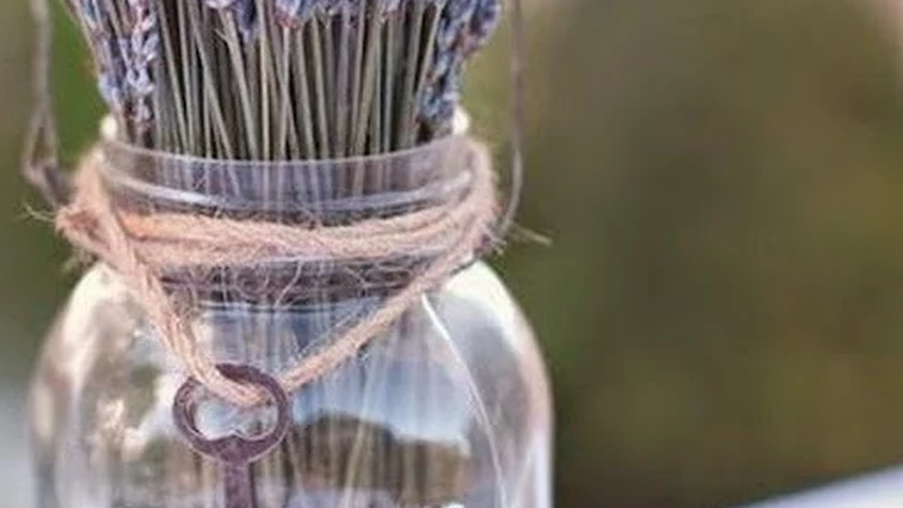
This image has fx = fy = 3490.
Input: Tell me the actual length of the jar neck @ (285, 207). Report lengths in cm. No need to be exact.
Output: 7
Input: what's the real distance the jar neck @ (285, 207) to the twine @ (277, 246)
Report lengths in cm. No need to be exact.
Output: 1
